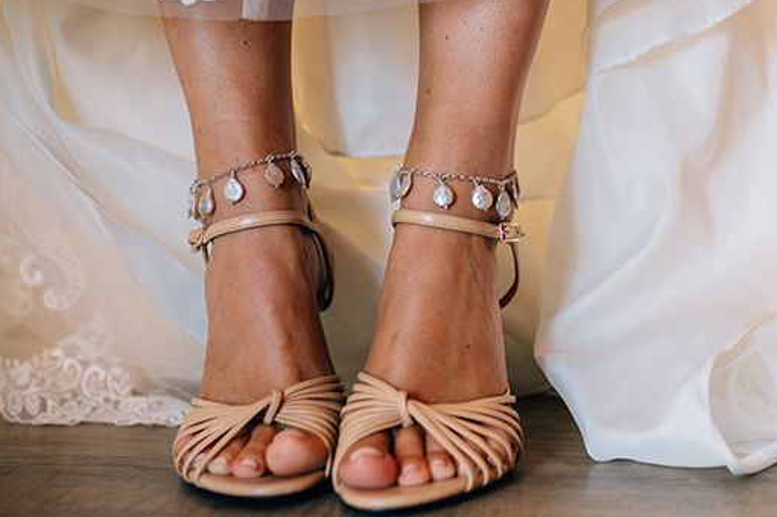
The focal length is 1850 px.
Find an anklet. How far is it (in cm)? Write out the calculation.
Position in the image: (447, 195)
Edges: (391, 180), (520, 195)
Apparent size = sqrt((520 - 391)**2 + (195 - 180)**2) = 130 px
Physical size ~ 7.7 cm
Distance = focal length * physical size / apparent size = 1850 * 7.7 / 130 = 109.6 cm
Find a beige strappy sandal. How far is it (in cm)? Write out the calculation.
Position in the image: (444, 421)
Edges: (411, 507), (481, 221)
Apparent size = sqrt((481 - 411)**2 + (507 - 221)**2) = 294 px
Physical size ~ 16.3 cm
Distance = focal length * physical size / apparent size = 1850 * 16.3 / 294 = 102.6 cm
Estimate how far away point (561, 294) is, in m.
1.194
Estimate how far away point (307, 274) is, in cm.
110.5
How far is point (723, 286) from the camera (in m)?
1.169
